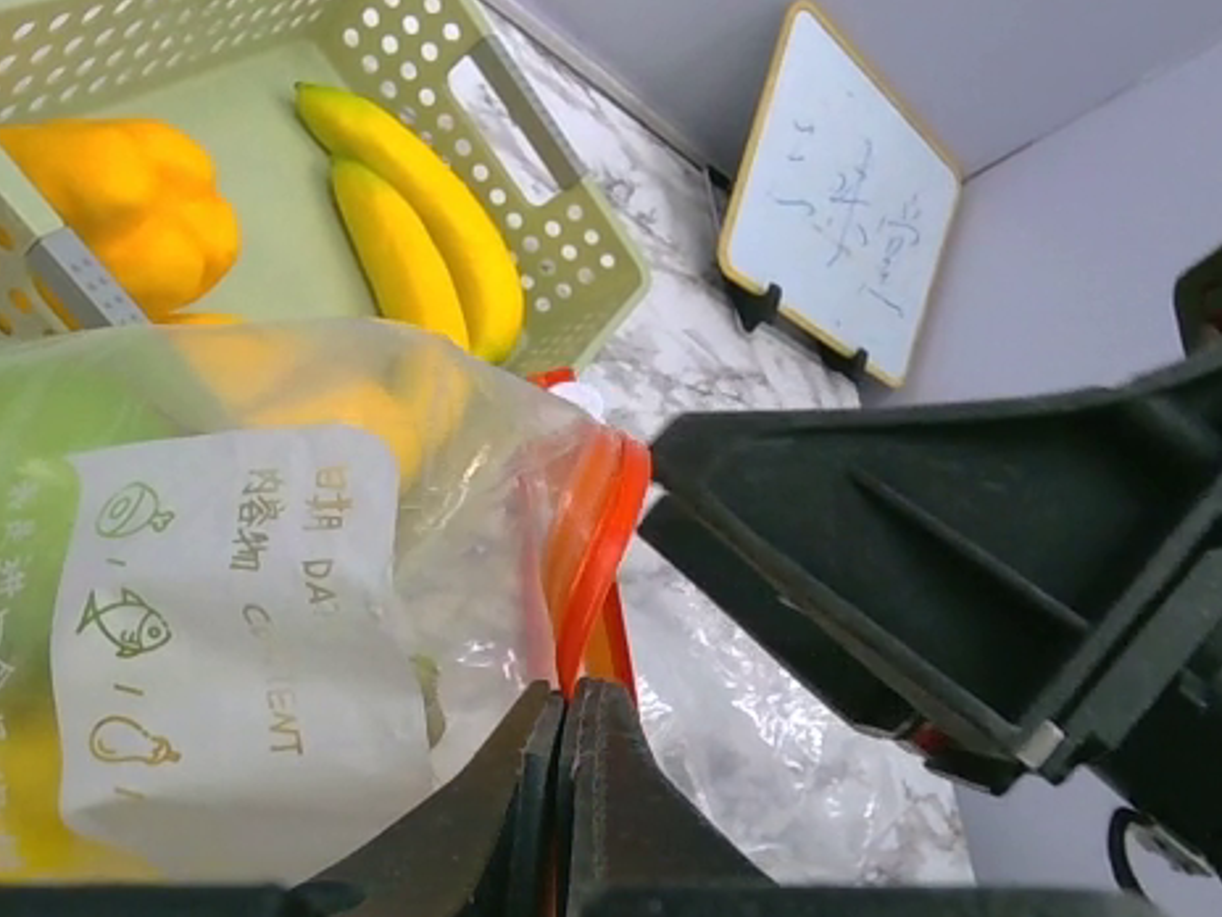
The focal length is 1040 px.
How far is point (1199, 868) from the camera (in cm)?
21.6
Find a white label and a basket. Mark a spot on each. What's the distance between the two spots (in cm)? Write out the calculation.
White label: pixel (238, 704), depth ~ 14.4 cm
Basket: pixel (198, 40), depth ~ 42.1 cm
Gap across the image ~ 26.7 cm
Depth gap = 42.1 - 14.4 = 27.7 cm
Straight-line distance = sqrt(gap across the image**2 + depth gap**2) = sqrt(26.7**2 + 27.7**2) = 38.5 cm
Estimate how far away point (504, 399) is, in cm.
16.7
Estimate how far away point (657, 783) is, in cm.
10.2
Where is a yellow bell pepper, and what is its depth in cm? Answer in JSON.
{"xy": [127, 180], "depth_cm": 30.6}
